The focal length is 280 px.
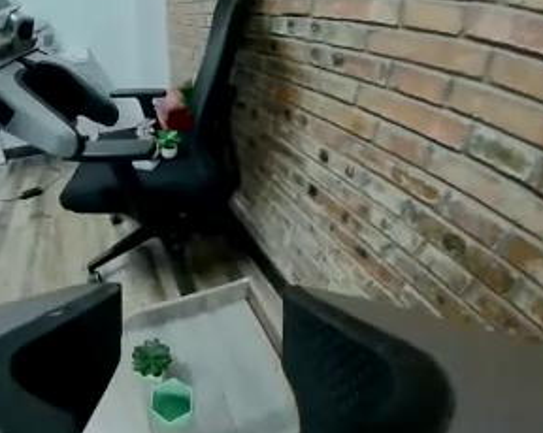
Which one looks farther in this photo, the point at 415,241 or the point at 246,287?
the point at 246,287

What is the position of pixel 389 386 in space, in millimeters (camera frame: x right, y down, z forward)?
(26, 37, 61)

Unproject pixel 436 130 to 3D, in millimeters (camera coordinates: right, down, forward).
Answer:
(293, -134, 475)

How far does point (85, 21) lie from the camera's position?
1.276 meters

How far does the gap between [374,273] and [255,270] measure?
0.595 meters

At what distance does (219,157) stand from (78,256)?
0.836 meters

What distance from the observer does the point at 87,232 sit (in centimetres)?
123.0

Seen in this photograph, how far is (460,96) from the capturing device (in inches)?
16.47

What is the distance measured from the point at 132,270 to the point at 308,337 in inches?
46.44

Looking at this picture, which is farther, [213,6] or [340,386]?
[213,6]

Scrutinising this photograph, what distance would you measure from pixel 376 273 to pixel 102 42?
195.4 centimetres

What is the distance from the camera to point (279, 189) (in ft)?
3.113

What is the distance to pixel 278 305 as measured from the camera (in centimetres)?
109.7

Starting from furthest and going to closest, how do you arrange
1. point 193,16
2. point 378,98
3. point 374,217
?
point 193,16
point 374,217
point 378,98

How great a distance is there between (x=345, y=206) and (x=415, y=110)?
294mm

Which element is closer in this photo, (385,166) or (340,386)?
(340,386)

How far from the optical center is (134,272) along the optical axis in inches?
43.64

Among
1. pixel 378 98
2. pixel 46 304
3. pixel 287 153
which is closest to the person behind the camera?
pixel 46 304

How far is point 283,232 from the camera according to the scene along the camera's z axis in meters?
1.009

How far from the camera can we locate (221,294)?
65.1 centimetres

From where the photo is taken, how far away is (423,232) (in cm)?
56.6

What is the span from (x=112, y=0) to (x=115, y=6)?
0.150 feet

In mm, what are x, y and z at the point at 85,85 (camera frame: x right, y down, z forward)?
(-178, -122, 219)
